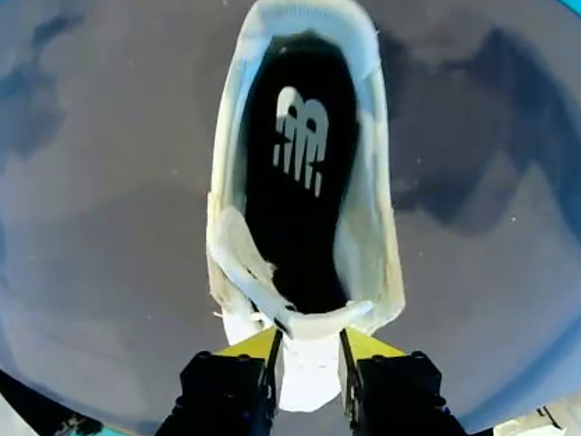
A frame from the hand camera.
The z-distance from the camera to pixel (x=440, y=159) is 0.199 metres.
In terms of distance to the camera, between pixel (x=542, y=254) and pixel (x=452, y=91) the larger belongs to pixel (x=542, y=254).
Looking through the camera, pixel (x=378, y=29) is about 0.170 metres away.
